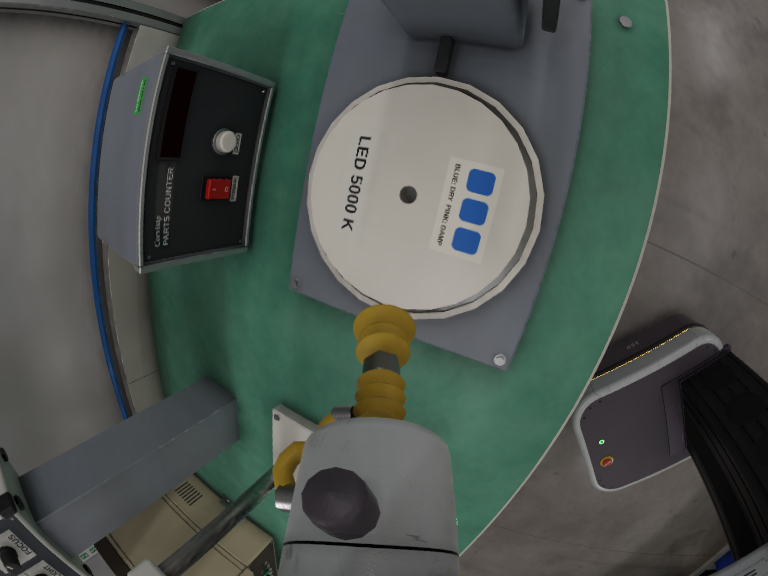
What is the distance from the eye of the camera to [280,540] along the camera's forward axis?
21.93 inches

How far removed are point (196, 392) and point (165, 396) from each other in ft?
0.935

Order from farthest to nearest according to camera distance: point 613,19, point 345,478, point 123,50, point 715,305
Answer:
point 715,305 → point 123,50 → point 613,19 → point 345,478

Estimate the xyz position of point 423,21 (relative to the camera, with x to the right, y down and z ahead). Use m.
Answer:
(0.030, -0.200, 0.175)

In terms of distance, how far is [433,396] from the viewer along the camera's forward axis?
0.303 m

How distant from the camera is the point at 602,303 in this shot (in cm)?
22.0

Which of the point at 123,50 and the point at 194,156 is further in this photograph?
the point at 123,50

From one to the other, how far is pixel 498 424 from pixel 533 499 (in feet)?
4.403

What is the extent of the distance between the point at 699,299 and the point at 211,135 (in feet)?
4.530

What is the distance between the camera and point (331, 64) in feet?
0.805

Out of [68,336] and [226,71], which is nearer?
[226,71]

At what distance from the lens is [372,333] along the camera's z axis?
108mm

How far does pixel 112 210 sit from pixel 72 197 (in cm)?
29.3

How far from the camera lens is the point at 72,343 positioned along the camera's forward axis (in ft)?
1.306

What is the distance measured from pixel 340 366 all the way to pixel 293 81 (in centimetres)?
32.5

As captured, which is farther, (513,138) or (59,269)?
(59,269)

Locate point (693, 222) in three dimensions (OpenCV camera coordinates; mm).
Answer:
(1049, -222, 678)

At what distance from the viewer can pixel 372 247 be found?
0.815ft

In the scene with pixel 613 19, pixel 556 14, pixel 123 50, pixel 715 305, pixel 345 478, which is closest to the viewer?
pixel 345 478

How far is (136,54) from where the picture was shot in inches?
11.88

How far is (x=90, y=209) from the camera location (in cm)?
35.6

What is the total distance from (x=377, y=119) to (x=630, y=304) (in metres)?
1.062

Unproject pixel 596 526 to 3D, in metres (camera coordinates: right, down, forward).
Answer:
(1.090, 1.223, 1.014)
